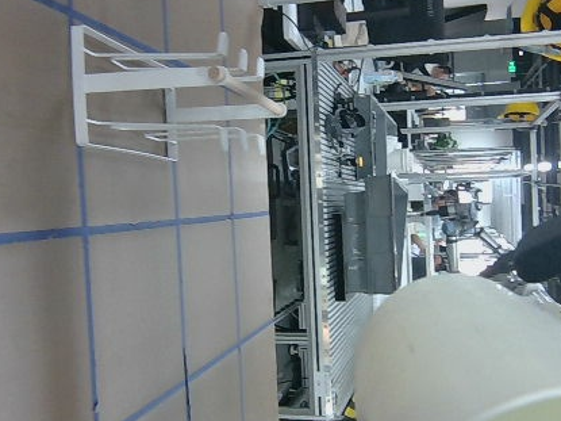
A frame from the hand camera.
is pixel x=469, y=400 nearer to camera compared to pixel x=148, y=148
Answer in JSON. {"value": true}
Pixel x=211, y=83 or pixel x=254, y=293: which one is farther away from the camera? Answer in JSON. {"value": "pixel x=254, y=293"}
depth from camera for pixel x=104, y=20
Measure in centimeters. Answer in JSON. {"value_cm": 77.5}
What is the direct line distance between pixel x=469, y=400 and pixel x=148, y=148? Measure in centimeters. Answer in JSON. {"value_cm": 78.9}
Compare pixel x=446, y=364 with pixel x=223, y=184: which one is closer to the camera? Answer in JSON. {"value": "pixel x=446, y=364"}
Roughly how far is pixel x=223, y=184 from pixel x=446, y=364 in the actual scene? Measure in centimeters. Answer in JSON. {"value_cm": 101.4}
